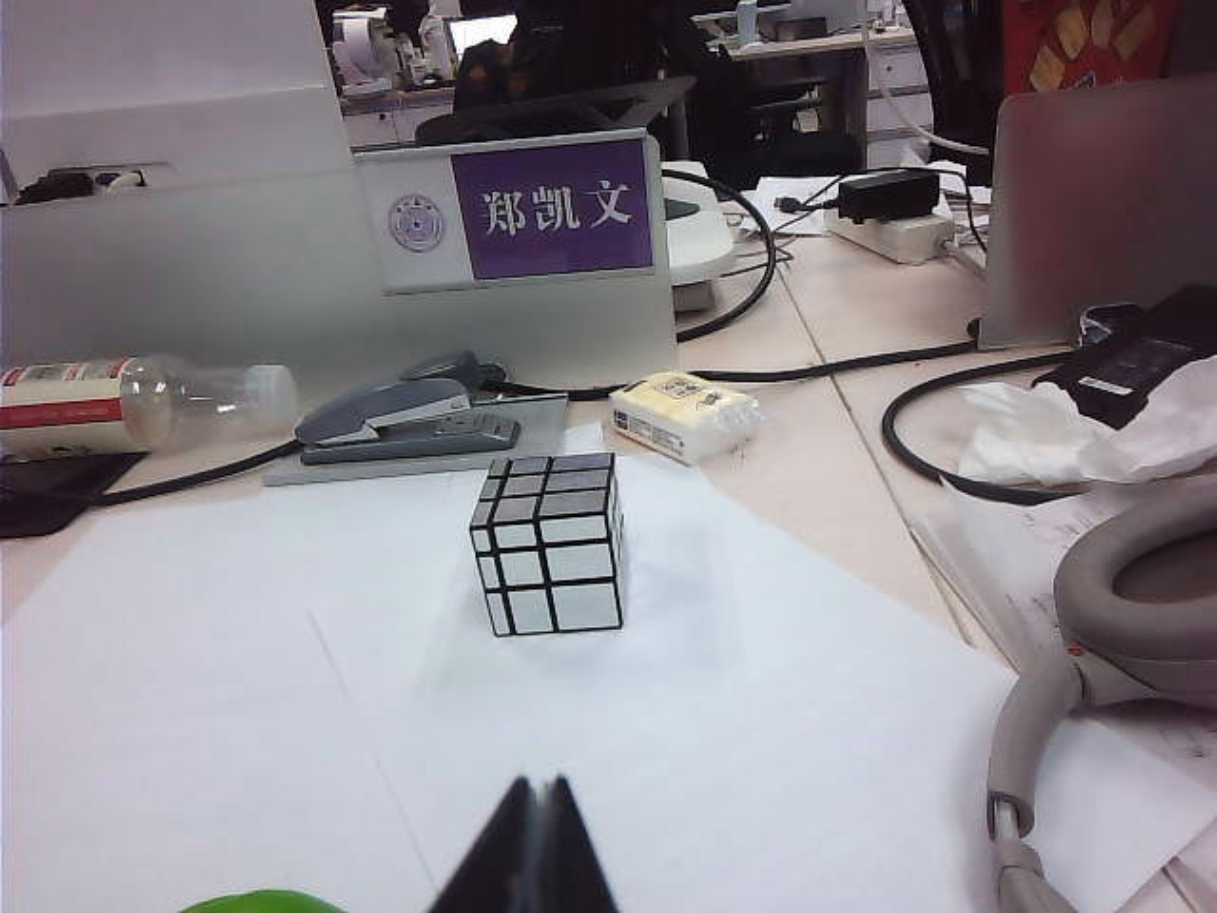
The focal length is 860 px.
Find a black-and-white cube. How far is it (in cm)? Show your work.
Location: (546, 518)
Edge pixels: (542, 456), (553, 633)
Span in pixels = √((553 − 542)² + (633 − 456)²) = 177 px
True span ≈ 7.9 cm
Distance = focal length × true span ÷ span in pixels = 860 × 7.9 ÷ 177 = 38.4 cm
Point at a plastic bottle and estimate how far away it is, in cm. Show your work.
Location: (154, 400)
Edge pixels: (143, 356), (150, 449)
Span in pixels = √((150 − 143)² + (449 − 356)²) = 93 px
True span ≈ 6.2 cm
Distance = focal length × true span ÷ span in pixels = 860 × 6.2 ÷ 93 = 57.3 cm
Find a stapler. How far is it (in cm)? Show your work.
Location: (421, 413)
Edge pixels: (403, 375), (410, 457)
Span in pixels = √((410 − 403)² + (457 − 375)²) = 82 px
True span ≈ 5.1 cm
Distance = focal length × true span ÷ span in pixels = 860 × 5.1 ÷ 82 = 53.5 cm
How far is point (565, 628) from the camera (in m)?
0.37
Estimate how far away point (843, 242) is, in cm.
87.8
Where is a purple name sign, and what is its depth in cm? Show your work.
Location: (546, 210)
Edge pixels: (463, 216), (647, 202)
Span in pixels = √((647 − 463)² + (216 − 202)²) = 185 px
True span ≈ 11.8 cm
Distance = focal length × true span ÷ span in pixels = 860 × 11.8 ÷ 185 = 54.9 cm
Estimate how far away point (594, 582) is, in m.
0.36
